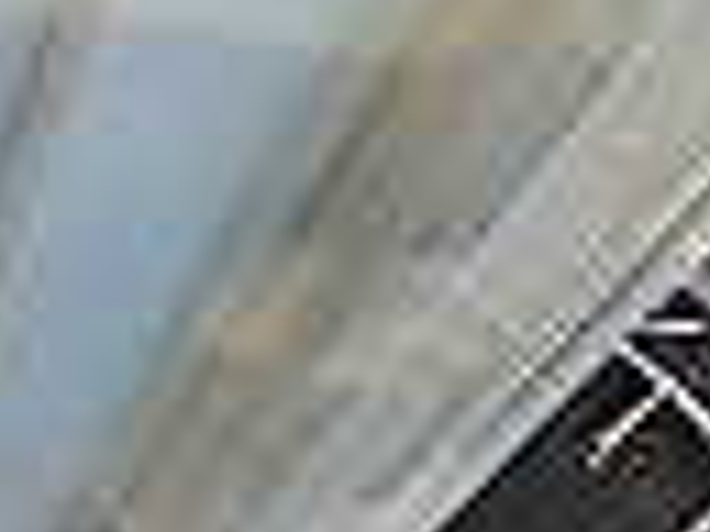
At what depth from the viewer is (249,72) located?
0.142 metres

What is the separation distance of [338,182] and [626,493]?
187.8cm

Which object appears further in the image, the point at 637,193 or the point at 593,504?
the point at 593,504

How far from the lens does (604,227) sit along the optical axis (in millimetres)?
233

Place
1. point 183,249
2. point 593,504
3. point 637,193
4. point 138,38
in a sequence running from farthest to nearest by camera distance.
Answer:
point 593,504 → point 637,193 → point 183,249 → point 138,38

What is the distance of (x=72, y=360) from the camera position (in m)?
0.167

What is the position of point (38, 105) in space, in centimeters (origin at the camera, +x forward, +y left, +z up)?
(11.6, 3.8, 2.0)

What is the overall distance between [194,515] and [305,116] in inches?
3.69

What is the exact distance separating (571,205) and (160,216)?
10.6 centimetres

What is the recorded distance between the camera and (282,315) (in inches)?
7.37

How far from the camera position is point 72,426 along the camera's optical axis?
0.187 metres

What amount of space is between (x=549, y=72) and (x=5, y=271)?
0.272 ft

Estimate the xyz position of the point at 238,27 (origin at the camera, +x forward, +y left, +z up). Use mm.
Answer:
(134, 16, 32)

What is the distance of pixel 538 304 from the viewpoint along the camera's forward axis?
0.799 ft

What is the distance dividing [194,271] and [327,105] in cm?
3.7

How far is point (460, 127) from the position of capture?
16.2 centimetres

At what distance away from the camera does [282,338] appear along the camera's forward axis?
0.615 feet

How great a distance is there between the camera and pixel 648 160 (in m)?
0.226

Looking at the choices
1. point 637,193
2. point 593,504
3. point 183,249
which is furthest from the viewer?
point 593,504

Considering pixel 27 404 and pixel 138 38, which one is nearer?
pixel 138 38

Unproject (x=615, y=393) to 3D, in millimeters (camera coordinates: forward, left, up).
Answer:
(2193, -529, -269)

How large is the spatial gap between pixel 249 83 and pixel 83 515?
129 mm
